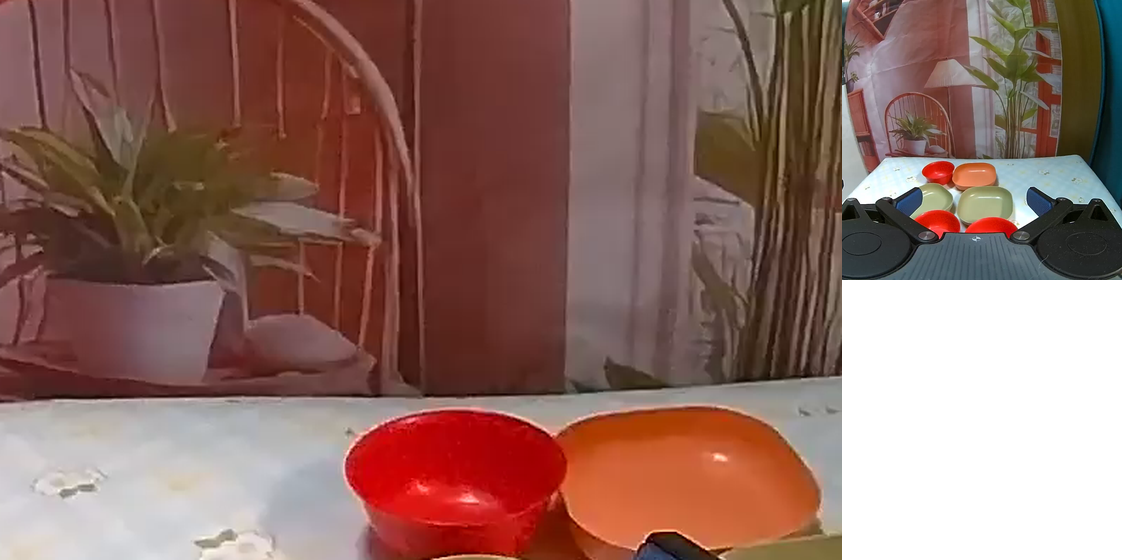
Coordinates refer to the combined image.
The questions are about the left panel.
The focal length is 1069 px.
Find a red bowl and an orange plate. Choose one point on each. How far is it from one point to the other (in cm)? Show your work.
Red bowl: pixel (456, 479), depth ≈ 58.0 cm
Orange plate: pixel (690, 469), depth ≈ 57.9 cm
Offset in the image plane ≈ 13.9 cm
Depth offset = 58.0 − 57.9 = 0.1 cm
Total distance = √(offset in the image plane² + depth offset²) = √(13.9² + 0.1²) = 13.9 cm
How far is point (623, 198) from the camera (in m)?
0.71
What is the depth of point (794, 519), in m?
0.51
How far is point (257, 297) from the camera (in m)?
0.78
